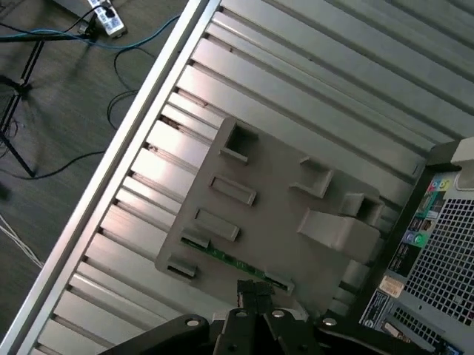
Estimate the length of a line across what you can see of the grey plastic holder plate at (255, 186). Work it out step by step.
Real span ≈ 21.6 cm
Opposite edges: (190, 190), (347, 267)
Apparent span = √((347 − 190)² + (267 − 190)²) = 175 px
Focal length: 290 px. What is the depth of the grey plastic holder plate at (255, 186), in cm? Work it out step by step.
Distance = focal length × real span ÷ apparent span = 290 × 21.6 ÷ 175 = 35.8 cm
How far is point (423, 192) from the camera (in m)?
0.354
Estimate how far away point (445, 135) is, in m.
0.376
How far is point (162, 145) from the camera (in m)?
0.365
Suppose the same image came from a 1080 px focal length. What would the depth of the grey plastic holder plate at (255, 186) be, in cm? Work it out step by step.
Distance = focal length × real span ÷ apparent span = 1080 × 21.6 ÷ 175 = 133.3 cm
